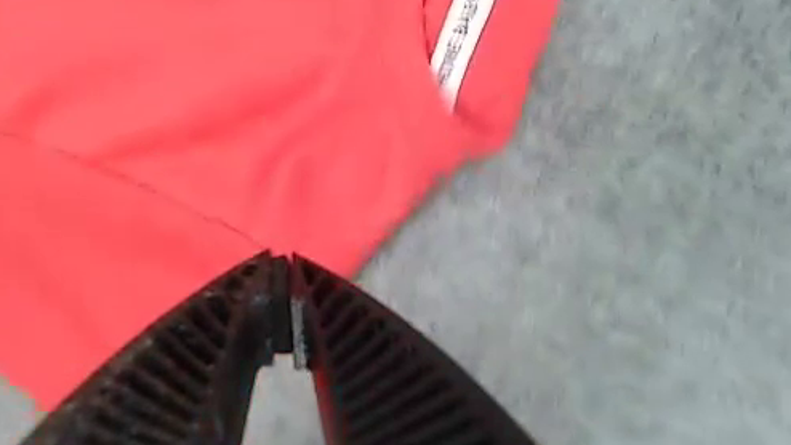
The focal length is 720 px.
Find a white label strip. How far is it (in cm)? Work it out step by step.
Position in the image: (465, 18)
Edges: (446, 17), (482, 30)
Size in the image = √((482 - 446)² + (30 - 17)²) = 38 px
True size ≈ 1.3 cm
Depth = focal length × true size / size in the image = 720 × 1.3 / 38 = 24.6 cm
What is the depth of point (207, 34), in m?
0.224
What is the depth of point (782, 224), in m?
0.268
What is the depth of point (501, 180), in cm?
24.9
